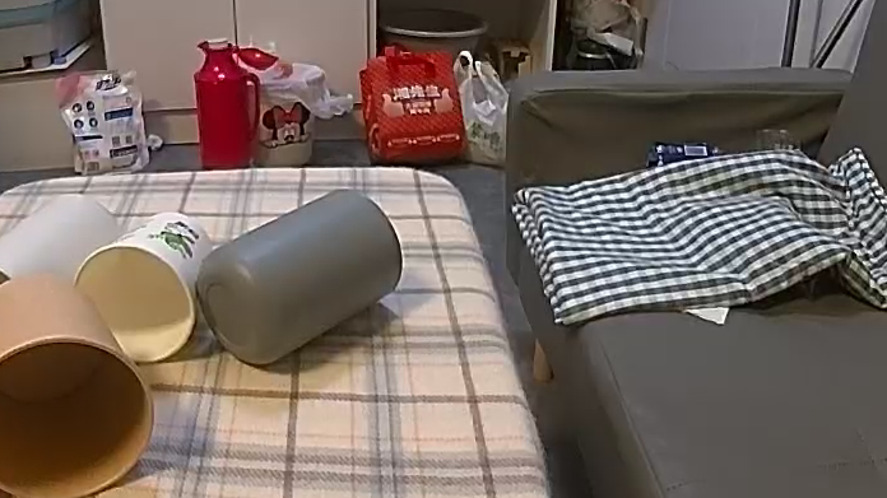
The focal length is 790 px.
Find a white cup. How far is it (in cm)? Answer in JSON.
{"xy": [138, 282], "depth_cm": 42.3}
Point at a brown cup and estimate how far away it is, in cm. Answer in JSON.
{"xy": [60, 414], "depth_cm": 39.7}
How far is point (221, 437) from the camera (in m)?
0.390
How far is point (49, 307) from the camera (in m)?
0.350
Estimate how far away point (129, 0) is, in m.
1.888
